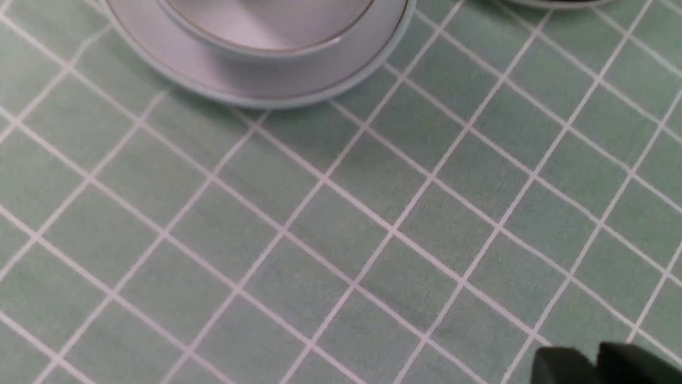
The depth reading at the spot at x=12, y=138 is 345 mm.
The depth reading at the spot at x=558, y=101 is 402 mm.
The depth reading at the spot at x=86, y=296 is 328 mm.
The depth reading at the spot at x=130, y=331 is 326 mm.
